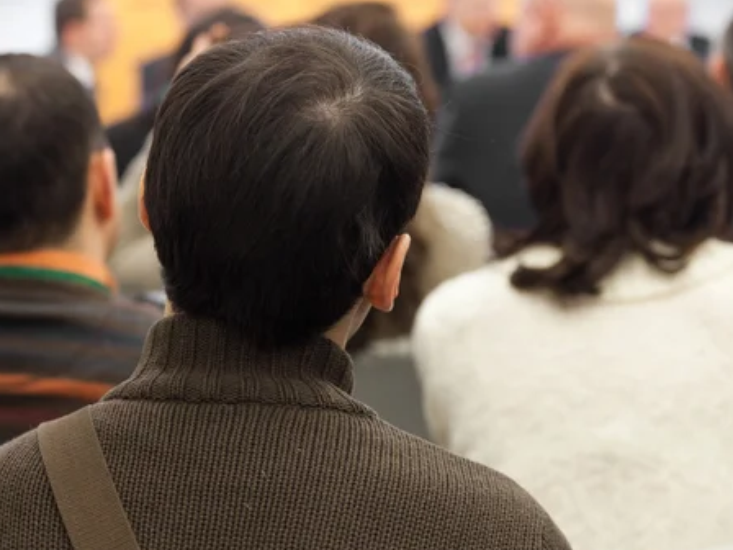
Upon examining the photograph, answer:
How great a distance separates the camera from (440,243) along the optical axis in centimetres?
466

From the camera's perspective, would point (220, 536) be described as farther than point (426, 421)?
No

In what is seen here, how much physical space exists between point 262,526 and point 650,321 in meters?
1.75

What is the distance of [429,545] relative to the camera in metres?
1.73

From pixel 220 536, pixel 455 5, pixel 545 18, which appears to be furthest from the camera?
pixel 455 5

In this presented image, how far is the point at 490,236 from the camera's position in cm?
480

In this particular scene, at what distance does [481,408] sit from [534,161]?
0.49m

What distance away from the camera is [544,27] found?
7.72 metres

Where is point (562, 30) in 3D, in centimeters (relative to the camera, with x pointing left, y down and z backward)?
(-59, -74, -768)

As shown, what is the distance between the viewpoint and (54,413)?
3.16m

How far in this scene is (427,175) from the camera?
1921mm

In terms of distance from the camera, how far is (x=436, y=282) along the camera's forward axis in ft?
15.3

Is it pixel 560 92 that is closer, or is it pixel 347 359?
pixel 347 359

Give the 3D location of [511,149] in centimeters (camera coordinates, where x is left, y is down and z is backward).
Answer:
(-39, -34, -687)

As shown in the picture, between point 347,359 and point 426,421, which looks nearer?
point 347,359

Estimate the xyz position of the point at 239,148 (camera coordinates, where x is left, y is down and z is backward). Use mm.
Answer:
(87, -87, -1728)

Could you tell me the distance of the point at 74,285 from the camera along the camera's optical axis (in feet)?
10.9

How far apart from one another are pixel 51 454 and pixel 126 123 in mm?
5148

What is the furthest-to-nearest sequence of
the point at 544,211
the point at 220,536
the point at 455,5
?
the point at 455,5 > the point at 544,211 > the point at 220,536

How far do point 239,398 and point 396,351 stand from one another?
240cm

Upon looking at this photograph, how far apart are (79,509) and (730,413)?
1.77 m

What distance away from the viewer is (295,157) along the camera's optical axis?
172 cm

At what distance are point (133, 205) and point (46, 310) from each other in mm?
2107
